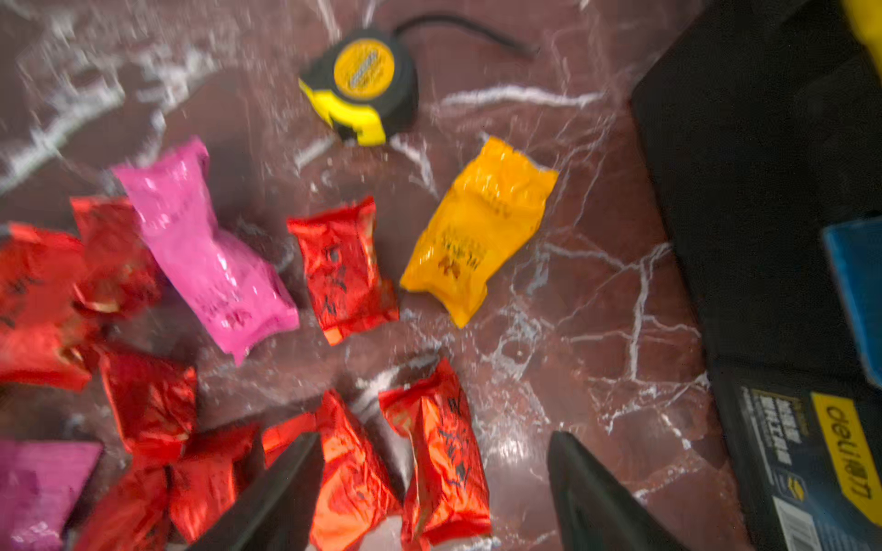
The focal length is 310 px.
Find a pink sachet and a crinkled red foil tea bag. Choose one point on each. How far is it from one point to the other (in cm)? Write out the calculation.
Pink sachet: at (228, 283), depth ~ 18.6 cm
Crinkled red foil tea bag: at (350, 293), depth ~ 19.5 cm
Difference in the image plane ~ 7.2 cm
Depth difference = 19.5 - 18.6 = 0.9 cm
Distance = sqrt(difference in the image plane**2 + depth difference**2) = sqrt(7.2**2 + 0.9**2) = 7.3 cm
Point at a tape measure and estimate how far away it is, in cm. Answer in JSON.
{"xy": [359, 87], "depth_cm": 20.7}
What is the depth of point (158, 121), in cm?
23.5
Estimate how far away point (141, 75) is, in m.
0.24
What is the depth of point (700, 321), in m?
0.22
